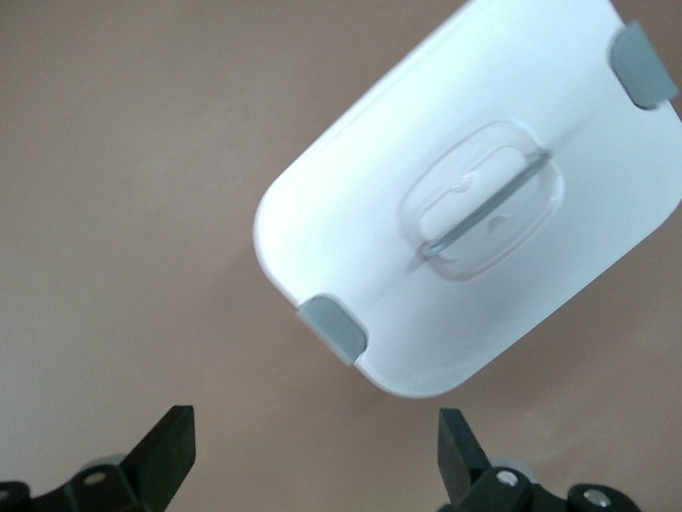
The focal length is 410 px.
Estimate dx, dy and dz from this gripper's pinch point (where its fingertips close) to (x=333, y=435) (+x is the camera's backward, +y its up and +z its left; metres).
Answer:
(-0.380, -0.169, 0.005)

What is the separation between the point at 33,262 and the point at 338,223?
1.243 feet

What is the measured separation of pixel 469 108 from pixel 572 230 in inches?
5.23

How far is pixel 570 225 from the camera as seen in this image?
33.5 centimetres

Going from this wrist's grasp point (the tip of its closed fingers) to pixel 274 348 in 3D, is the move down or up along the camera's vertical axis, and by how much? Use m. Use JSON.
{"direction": "down", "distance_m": 0.045}

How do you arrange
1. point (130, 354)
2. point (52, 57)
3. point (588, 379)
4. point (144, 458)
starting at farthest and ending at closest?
point (588, 379)
point (130, 354)
point (52, 57)
point (144, 458)

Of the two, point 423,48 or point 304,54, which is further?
point 304,54

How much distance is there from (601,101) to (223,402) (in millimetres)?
508

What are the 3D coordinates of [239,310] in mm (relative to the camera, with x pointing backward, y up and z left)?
(-494, -60, 126)

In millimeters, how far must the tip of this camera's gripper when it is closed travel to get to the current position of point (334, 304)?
176

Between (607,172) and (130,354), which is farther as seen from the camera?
(130,354)

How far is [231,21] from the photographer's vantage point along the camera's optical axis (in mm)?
417

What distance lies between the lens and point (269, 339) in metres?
0.51

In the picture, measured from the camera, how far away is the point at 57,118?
0.43 meters

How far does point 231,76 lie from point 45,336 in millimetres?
376

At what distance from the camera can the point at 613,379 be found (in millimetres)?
546

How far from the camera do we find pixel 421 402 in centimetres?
54.2

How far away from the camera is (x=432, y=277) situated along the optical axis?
0.34 meters

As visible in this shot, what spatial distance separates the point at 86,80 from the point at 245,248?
0.773 feet

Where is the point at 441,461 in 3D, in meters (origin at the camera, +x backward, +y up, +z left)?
(-0.144, -0.070, -0.034)

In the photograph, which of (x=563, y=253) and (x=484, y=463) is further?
(x=563, y=253)

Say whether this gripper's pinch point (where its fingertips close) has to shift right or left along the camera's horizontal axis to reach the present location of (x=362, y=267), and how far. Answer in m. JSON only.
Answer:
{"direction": "right", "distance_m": 0.025}

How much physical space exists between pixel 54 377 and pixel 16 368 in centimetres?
4.4

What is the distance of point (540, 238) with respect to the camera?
33.6 cm

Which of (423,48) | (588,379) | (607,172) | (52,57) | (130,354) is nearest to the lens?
(423,48)

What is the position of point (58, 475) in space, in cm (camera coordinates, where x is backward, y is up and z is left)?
(-53.6, -28.1, 37.5)

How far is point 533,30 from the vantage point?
0.30 meters
